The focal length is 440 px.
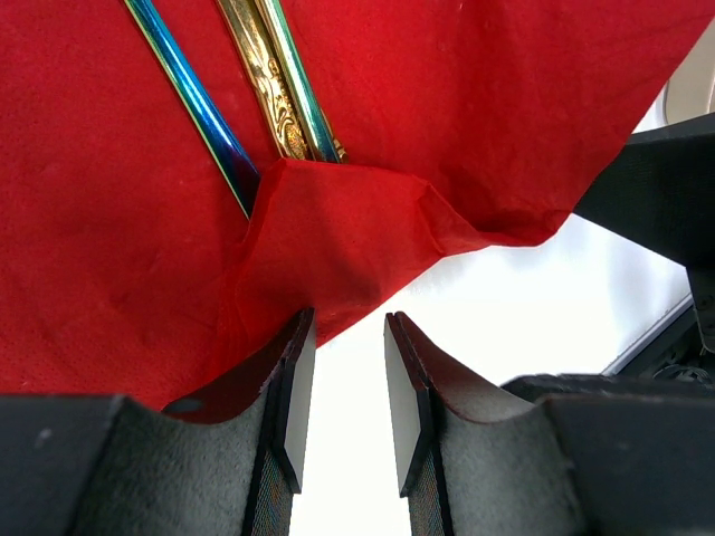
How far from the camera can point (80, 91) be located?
10.1cm

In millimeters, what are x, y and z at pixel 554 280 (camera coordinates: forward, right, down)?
(222, 100, 5)

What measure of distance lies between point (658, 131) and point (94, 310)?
17.7cm

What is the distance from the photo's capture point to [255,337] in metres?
0.139

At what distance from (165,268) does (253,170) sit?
3.7 cm

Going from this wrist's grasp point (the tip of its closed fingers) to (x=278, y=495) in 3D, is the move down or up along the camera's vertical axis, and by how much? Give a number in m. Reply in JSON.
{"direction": "down", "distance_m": 0.024}

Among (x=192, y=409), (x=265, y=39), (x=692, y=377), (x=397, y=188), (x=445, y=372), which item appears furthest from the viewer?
(x=692, y=377)

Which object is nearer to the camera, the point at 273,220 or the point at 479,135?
the point at 273,220

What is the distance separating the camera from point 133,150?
110 mm

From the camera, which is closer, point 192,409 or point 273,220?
point 192,409

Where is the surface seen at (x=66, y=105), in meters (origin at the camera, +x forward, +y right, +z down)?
(0.100, -0.068, -0.038)

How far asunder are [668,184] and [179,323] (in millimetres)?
163

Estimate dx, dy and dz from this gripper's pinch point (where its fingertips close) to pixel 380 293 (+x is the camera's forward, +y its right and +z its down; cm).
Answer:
(0.5, 1.1, -1.0)

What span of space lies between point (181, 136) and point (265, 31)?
3.5 centimetres

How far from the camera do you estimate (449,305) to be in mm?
189

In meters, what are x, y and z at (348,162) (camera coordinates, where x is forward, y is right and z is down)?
(0.141, -0.003, -0.035)

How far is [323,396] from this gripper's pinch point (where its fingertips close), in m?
0.039

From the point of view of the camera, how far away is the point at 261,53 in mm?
115

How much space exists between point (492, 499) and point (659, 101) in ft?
0.783

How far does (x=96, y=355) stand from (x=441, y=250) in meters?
0.116

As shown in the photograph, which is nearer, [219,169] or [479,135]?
[219,169]

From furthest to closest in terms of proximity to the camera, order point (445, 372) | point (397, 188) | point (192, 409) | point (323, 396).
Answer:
1. point (323, 396)
2. point (397, 188)
3. point (445, 372)
4. point (192, 409)

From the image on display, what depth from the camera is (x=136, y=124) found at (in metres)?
0.109

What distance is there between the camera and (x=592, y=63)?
12.9cm

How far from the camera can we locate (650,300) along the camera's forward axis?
28.4 cm

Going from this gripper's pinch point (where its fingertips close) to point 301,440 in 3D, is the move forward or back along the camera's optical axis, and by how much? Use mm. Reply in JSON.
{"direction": "back", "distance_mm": 36}

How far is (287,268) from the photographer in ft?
0.431
